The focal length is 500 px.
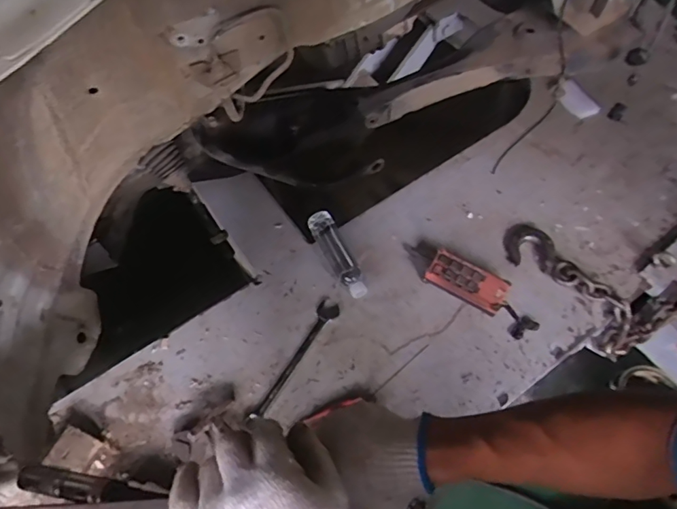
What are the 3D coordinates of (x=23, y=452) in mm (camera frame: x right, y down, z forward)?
(-346, 217, 552)

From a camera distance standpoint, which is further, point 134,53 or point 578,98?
point 578,98

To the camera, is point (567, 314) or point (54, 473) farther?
point (567, 314)

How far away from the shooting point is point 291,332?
1039 millimetres

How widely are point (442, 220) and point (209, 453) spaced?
0.684 meters

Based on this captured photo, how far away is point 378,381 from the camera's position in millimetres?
970

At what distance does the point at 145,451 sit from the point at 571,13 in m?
1.080

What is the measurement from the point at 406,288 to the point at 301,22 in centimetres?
63.2

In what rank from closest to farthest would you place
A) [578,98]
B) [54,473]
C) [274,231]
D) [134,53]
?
[54,473], [134,53], [274,231], [578,98]

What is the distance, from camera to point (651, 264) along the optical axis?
1060 millimetres

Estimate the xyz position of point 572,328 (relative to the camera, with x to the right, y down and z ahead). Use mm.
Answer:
(469, 148, 1007)

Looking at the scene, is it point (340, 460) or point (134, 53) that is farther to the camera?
point (134, 53)

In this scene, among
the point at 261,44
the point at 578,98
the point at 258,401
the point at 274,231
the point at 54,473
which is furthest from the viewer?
the point at 578,98

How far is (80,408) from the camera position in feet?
3.179

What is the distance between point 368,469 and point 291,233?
793mm

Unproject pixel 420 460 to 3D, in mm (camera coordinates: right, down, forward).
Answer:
(66, 165, 404)

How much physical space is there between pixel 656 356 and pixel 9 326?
1257 mm

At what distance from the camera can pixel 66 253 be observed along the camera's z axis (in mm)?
619

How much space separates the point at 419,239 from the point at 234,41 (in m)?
0.662

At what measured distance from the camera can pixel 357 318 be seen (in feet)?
3.426

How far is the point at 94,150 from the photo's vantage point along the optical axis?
581 millimetres

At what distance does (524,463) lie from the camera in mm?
410

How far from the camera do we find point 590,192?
3.867ft
